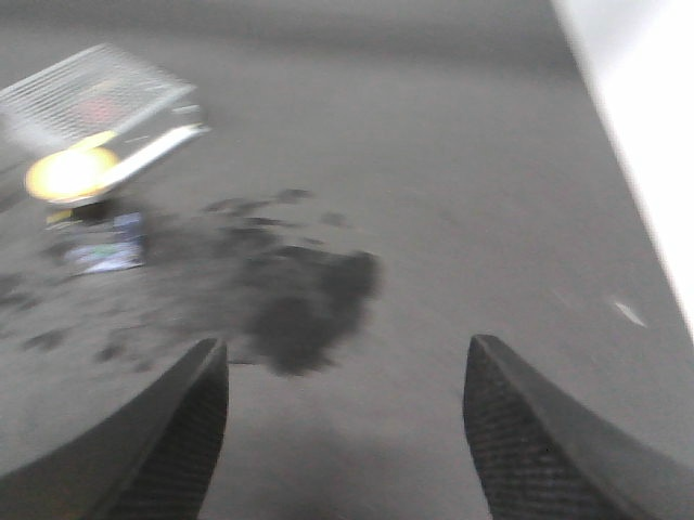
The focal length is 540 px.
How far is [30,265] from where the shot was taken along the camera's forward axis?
1.156 ft

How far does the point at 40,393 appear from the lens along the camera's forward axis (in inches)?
11.63

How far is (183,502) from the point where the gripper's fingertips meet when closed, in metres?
0.04

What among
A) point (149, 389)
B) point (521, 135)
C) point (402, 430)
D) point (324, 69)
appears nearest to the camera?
point (149, 389)

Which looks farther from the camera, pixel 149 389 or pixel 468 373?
pixel 468 373

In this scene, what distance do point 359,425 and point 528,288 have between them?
5.93 inches

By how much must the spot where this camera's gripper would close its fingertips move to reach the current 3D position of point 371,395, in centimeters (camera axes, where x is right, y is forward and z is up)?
(1.4, 18.4, -5.7)

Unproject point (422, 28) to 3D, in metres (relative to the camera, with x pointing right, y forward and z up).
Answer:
(0.084, 0.599, 0.238)

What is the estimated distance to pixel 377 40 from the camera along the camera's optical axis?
576 millimetres

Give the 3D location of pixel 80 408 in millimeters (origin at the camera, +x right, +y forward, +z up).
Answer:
(-143, 291, -90)

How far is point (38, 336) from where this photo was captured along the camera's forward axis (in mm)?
318

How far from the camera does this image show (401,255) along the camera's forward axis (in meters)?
0.38

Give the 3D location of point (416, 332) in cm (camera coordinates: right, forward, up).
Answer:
(4.4, 33.4, -5.6)

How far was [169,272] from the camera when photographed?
35.5 cm

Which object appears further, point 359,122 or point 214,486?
point 359,122

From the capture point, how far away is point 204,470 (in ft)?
0.34

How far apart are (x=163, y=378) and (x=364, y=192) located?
0.33 m

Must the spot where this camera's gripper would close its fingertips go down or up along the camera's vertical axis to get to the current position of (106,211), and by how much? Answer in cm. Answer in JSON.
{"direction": "up", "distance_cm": 4.8}

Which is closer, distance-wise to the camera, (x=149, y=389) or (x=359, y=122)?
(x=149, y=389)

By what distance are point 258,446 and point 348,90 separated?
343mm

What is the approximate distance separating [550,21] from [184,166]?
0.46m

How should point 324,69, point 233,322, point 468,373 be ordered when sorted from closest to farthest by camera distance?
point 468,373, point 233,322, point 324,69

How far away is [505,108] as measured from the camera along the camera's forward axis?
502 millimetres

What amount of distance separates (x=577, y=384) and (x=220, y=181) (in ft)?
0.93

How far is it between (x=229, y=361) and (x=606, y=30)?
0.46 m

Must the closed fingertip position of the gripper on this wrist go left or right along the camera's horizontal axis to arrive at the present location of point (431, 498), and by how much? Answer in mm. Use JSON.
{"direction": "right", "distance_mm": 42}

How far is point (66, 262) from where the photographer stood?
356 millimetres
